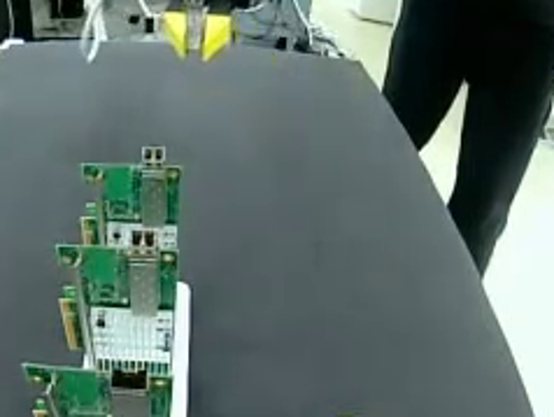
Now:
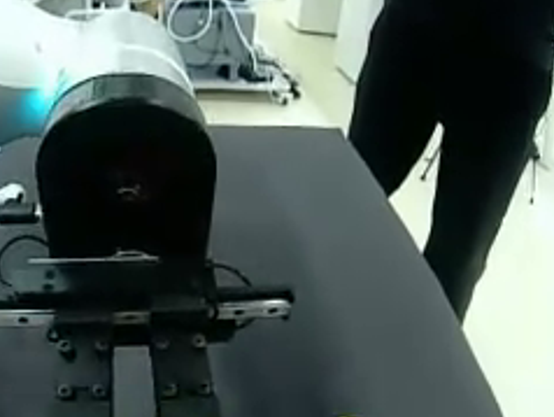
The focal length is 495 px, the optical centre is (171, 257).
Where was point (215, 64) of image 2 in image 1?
[273, 36]
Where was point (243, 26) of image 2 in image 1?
[301, 2]
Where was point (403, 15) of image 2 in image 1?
out of view
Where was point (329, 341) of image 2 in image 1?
[326, 188]
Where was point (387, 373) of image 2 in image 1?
[374, 216]
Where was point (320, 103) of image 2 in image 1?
hidden
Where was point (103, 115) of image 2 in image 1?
moved
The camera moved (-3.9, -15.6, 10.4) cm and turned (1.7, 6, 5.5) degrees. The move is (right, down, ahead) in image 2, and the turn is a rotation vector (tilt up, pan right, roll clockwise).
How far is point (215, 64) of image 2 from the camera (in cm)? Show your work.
In image 1: (273, 36)
Lens distortion: too large to triangulate
Depth by eye: about 243.6 cm
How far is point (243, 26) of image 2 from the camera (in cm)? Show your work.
In image 1: (301, 2)
Lens distortion: too large to triangulate
Depth by eye: about 230.2 cm
